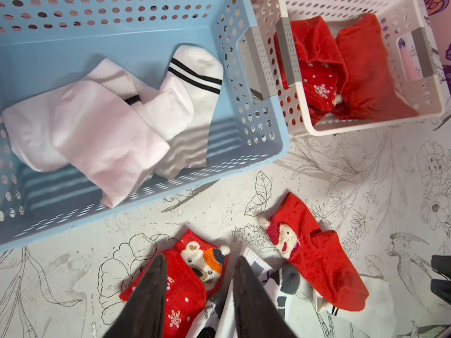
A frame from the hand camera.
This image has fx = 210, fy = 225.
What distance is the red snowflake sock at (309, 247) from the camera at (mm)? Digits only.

320

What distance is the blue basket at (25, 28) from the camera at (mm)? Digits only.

230

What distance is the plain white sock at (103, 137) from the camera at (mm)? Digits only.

214

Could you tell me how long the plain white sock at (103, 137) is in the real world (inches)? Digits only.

5.0

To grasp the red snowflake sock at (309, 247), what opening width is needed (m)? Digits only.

0.083

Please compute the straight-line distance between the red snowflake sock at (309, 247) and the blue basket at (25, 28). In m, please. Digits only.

0.451

